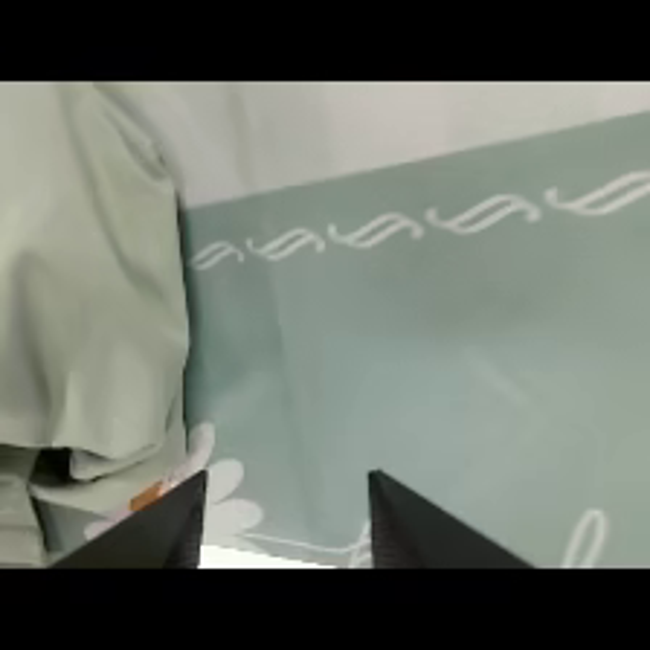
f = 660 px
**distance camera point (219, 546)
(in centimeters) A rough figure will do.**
About 30cm.

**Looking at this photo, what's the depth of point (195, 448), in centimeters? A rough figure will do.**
About 30cm.

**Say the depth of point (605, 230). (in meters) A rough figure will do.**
About 0.18m.

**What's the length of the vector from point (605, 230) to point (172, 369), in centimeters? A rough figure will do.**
About 17cm.

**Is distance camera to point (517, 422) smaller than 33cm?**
Yes.

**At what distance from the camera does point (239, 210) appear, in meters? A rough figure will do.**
About 0.25m.

